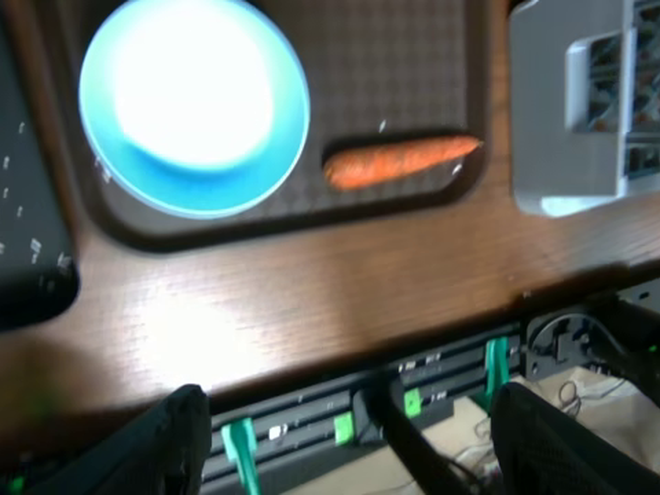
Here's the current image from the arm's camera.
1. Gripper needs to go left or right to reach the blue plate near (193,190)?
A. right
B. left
B
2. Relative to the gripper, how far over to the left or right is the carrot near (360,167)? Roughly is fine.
right 1cm
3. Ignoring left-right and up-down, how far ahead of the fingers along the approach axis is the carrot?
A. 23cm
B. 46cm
A
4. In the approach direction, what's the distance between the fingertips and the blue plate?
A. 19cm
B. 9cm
A
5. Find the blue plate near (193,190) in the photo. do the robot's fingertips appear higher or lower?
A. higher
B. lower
B
